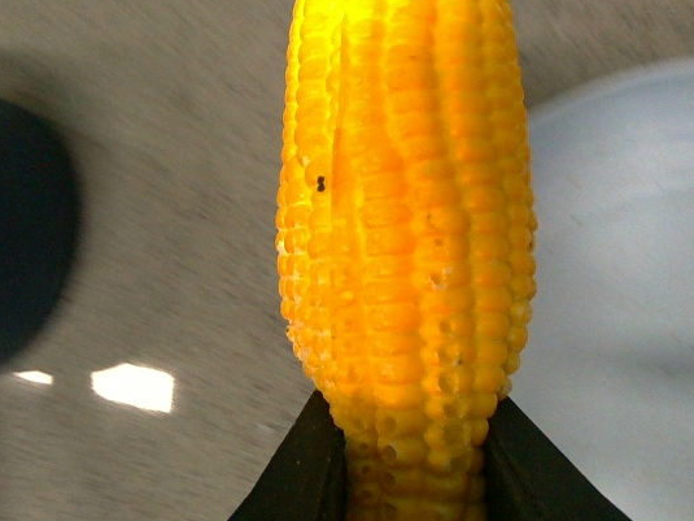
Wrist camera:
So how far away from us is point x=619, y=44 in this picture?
18.3 cm
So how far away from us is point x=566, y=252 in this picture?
17.6 cm
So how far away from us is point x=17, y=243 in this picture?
22.8 cm
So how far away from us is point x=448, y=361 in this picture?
7.3 cm
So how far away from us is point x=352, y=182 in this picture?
7.7 cm
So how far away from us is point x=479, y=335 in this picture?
7.5 cm
